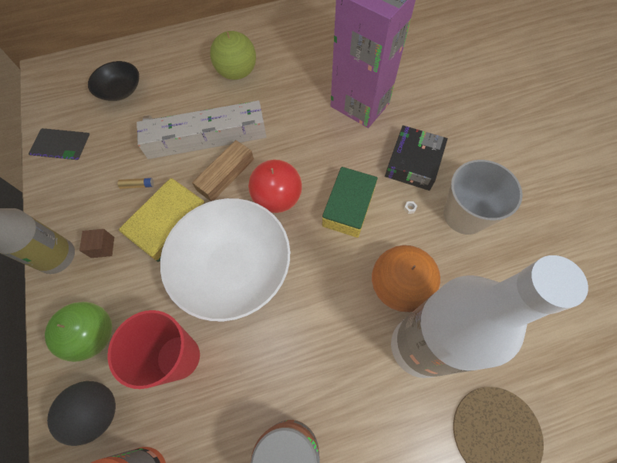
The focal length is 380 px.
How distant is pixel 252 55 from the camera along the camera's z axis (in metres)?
0.632

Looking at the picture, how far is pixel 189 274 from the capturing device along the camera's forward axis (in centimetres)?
51.6

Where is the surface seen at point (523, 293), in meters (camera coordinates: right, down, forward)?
(0.125, 0.036, 0.220)

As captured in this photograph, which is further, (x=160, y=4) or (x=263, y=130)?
(x=160, y=4)

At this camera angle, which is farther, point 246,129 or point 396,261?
point 246,129

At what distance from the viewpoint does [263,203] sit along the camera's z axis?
519 mm

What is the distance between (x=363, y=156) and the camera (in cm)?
60.3

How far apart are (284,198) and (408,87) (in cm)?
32.5

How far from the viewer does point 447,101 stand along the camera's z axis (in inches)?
25.36

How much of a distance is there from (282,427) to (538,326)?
0.354 meters

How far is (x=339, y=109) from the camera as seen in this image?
63.4 cm

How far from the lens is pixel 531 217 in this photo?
1.821 feet

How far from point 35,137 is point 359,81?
53.6 centimetres

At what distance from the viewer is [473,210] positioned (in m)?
0.557

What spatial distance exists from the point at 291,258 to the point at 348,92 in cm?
27.2

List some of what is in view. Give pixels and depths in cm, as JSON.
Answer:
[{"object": "bowl", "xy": [113, 81], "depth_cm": 66.9}, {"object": "sponge", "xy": [160, 217], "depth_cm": 53.6}, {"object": "bottle", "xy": [483, 318], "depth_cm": 26.9}, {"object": "card", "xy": [59, 143], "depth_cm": 62.1}]

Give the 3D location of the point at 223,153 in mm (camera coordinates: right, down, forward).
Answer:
(-130, -118, 578)

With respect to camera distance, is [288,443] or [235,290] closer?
[288,443]
